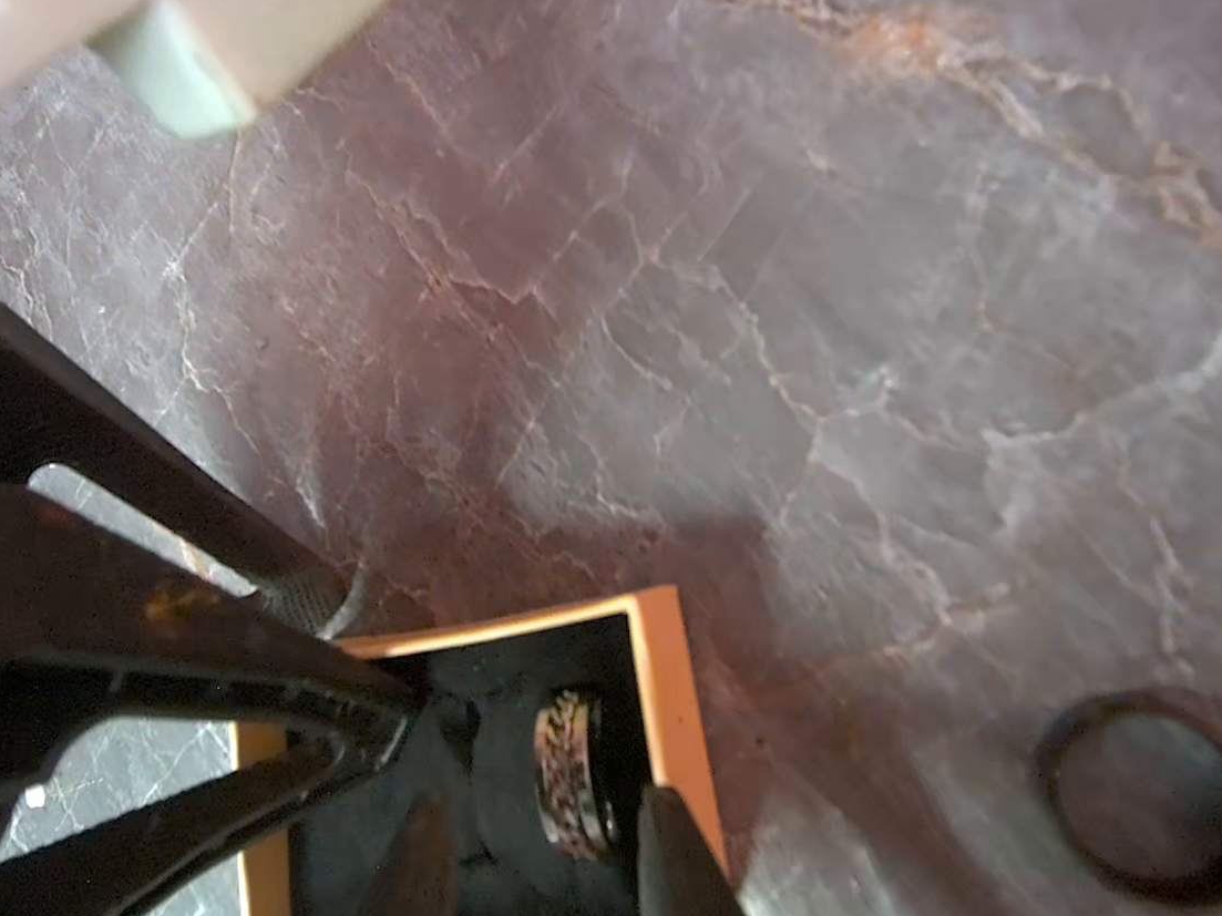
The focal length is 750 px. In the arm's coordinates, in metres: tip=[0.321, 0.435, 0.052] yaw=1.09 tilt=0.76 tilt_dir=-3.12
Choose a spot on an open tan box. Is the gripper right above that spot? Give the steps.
Open tan box: at (680, 688)
Going straight down, the gripper lands at: (570, 816)
Gap right in the picture: about 0.013 m
Gap up in the picture: about 0.016 m
Picture right, in the arm's axes = (cos(yaw), sin(yaw)) = (cos(1.09), sin(1.09)) = (0.462, 0.887)
Picture up, in the arm's axes = (-sin(yaw), cos(yaw)) = (-0.887, 0.462)
Move = gap right * picture right + gap up * picture up = 0.013 * (0.462, 0.887) + 0.016 * (-0.887, 0.462) = (-0.008, 0.019) m
Goal = tip + move = (0.321, 0.435) + (-0.008, 0.019) = (0.313, 0.454) m
Length of the move = sqrt((-0.008)^2 + 0.019^2) = 0.021 m
Lined up (within 0.02 m)? 0.021 >= 0.02, so no
